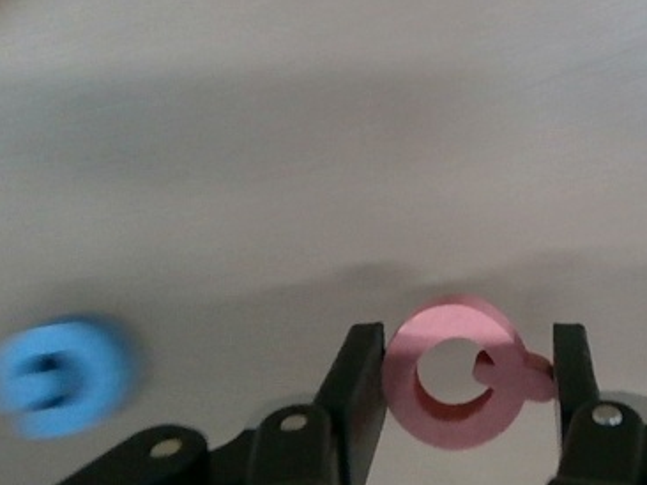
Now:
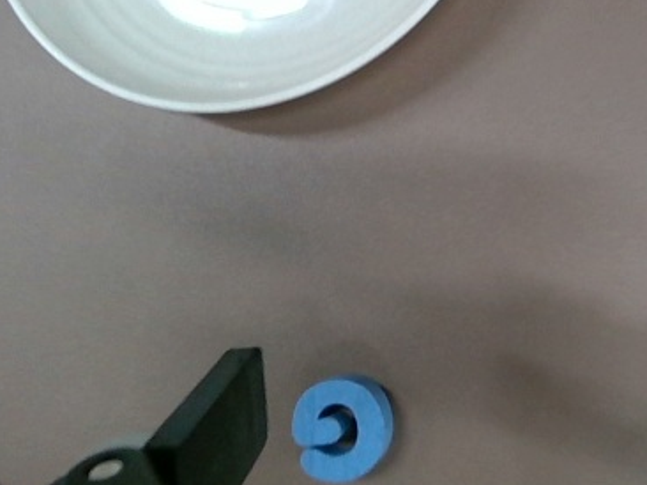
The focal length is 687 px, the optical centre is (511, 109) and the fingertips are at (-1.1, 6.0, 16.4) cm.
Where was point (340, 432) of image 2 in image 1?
[63, 384]
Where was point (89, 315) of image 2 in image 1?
out of view
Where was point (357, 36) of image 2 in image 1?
out of view
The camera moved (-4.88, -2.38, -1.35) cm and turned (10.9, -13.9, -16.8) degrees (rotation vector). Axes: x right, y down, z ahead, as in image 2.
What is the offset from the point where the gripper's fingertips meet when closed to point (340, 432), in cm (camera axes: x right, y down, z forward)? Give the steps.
Match in image 1: (63, 384)
Lens distortion: small
With the camera's turn undone = (63, 384) rotated by (-10.9, 13.9, 16.8) degrees = (175, 383)
Parallax in x = 175 − 340 = -165 px
Pixels from centre = 175 − 511 = -336 px
Depth = (focal length × move right − pixels from centre × move ahead) / parallax = (687 × (-4.88) − (-336) × (-1.35)) / (-165) = (-3352.56 − 453.6) / (-165) = -3806.16 / (-165) = 23.1 cm
Right of the camera = (x − centre x) × depth / focal length = (340 − 511) × 23.1 / 687 = -5.7 cm
Down from the camera = (y − centre y) × depth / focal length = (432 − 109) × 23.1 / 687 = 10.9 cm
From the fingertips = (right, down, depth) − fingertips = (-5.7, 10.9, 23.1) − (-1.1, 6.0, 16.4) = (-4.6, 4.9, 6.7) cm
Would closing now pinch that exact spot? no
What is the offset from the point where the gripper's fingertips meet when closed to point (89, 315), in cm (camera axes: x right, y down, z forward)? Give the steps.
Match in image 1: out of view, so can't triangulate
Depth by eye ≈ 25.0 cm
Right of the camera ≈ -15.6 cm
Down from the camera ≈ 7.6 cm
From the fingertips = (right, down, depth) − fingertips = (-15.6, 7.6, 25.0) − (-1.1, 6.0, 16.4) = (-14.5, 1.6, 8.6) cm
Would closing now pinch that exact spot? no
